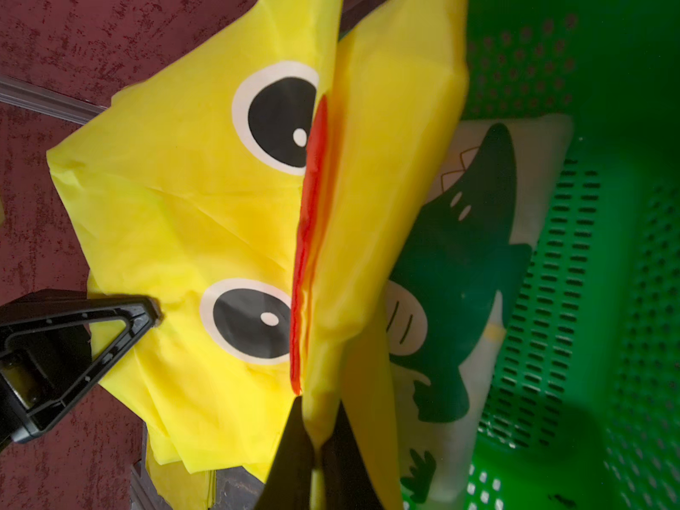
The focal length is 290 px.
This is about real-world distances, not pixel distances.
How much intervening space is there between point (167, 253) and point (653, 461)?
24.6 cm

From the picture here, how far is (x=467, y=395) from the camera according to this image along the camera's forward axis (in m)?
0.156

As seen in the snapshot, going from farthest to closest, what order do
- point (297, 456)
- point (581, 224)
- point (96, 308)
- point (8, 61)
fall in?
1. point (8, 61)
2. point (581, 224)
3. point (96, 308)
4. point (297, 456)

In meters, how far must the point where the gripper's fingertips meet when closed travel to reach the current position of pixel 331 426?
0.022

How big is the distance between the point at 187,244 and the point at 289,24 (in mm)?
112

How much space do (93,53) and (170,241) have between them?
46.6cm

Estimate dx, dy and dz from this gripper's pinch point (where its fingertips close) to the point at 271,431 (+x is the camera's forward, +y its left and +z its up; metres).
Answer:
(0.073, 0.033, -0.048)

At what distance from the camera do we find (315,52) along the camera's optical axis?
0.353 ft

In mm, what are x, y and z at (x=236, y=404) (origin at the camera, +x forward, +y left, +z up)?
(176, 66, -88)

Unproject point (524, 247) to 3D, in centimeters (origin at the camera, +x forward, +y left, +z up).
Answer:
(15.6, -9.4, 0.3)

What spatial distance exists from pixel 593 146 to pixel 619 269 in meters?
0.064

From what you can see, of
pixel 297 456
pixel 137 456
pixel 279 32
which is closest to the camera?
pixel 297 456

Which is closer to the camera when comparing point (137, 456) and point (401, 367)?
point (401, 367)

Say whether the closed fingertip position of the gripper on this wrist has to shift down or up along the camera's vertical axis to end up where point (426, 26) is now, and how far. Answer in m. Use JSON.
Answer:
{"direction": "up", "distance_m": 0.097}

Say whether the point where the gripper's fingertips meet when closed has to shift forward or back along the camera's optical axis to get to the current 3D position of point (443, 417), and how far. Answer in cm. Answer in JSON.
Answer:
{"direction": "forward", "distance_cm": 6.6}

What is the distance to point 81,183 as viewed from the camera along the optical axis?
150 mm

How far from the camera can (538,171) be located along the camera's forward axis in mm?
158

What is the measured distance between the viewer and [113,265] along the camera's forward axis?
0.160 metres

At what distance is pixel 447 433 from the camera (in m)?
0.160

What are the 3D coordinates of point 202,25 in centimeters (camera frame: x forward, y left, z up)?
(35.8, 18.2, 28.1)

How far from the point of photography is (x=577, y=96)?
163mm

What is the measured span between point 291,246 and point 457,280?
0.092 metres

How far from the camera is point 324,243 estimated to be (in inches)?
3.49

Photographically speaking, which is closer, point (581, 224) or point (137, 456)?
point (581, 224)

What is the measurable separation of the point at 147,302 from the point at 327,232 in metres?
0.134

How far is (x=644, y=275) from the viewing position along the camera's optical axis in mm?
153

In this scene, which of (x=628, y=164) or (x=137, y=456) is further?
(x=137, y=456)
